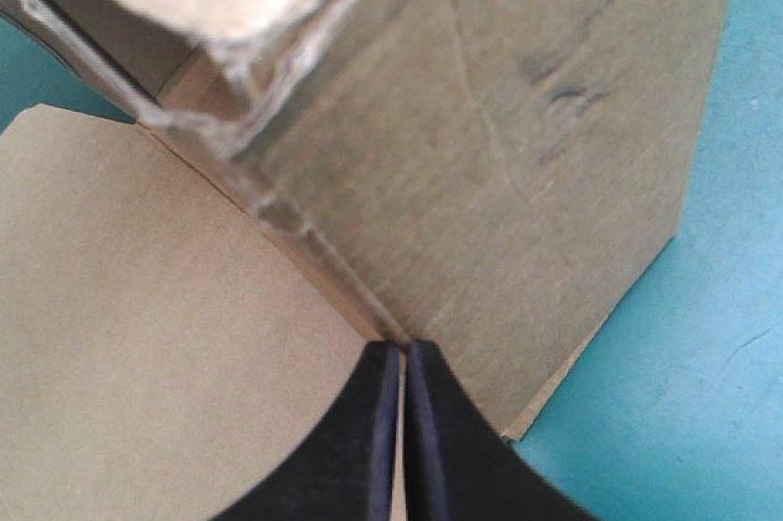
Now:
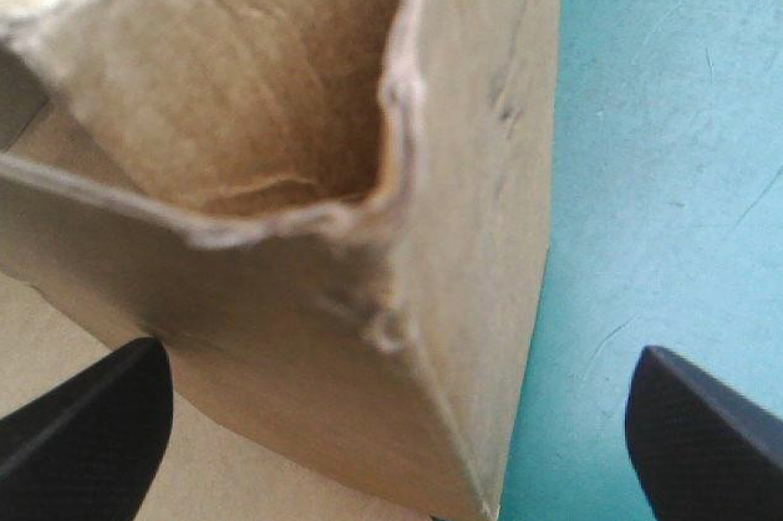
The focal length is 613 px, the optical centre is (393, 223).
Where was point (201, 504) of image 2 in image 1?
hidden
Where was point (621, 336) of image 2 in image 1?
[760, 344]
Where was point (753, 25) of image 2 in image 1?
out of view
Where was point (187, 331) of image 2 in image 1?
moved
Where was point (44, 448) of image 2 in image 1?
on the gripper
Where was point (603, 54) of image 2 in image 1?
[762, 35]
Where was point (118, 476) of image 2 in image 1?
on the gripper
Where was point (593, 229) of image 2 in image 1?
[736, 228]
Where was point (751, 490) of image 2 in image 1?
on the gripper
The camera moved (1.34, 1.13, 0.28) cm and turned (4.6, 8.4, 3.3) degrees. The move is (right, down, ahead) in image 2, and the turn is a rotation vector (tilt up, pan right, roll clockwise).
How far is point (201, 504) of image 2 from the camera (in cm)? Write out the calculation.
Match in image 1: hidden, so can't triangulate
Estimated depth ≈ 22.5 cm
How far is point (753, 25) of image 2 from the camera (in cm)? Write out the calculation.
Match in image 1: out of view, so can't triangulate
Estimated depth ≈ 24.5 cm
